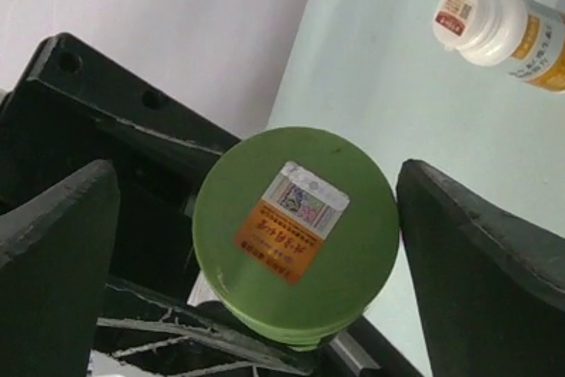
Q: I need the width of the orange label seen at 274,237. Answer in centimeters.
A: Approx. 1.2 cm
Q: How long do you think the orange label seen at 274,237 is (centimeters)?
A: Approx. 1.7 cm
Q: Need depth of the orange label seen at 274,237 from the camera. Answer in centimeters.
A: Approx. 14.3 cm
